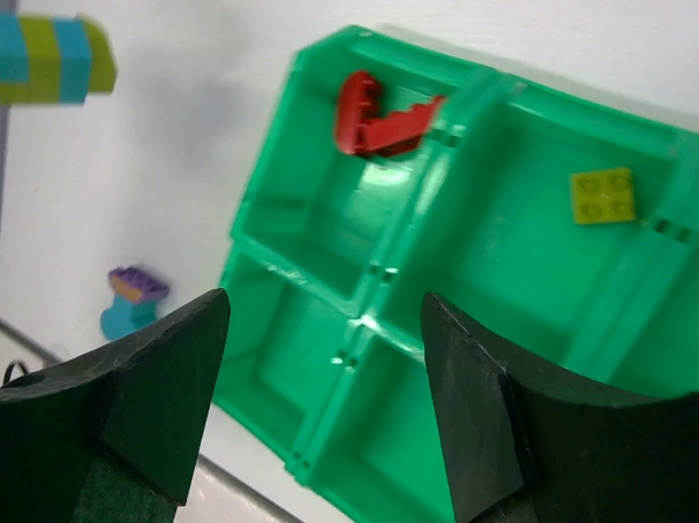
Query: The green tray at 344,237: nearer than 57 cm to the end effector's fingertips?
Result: Yep
